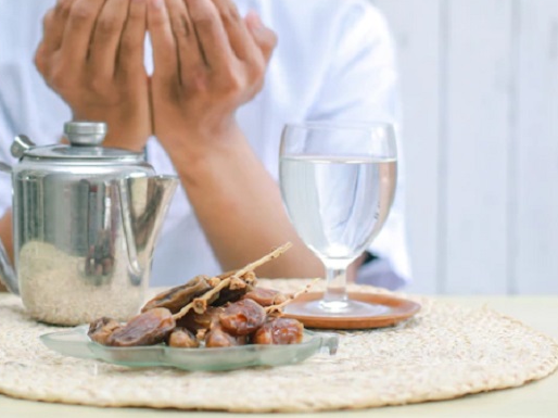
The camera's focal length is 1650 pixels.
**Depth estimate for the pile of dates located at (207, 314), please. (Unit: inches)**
36 in

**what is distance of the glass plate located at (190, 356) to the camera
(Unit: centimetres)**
87 cm

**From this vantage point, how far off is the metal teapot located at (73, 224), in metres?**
1.04 m

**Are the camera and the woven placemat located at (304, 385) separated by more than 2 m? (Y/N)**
N

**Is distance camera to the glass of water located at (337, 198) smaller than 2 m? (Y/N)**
Y

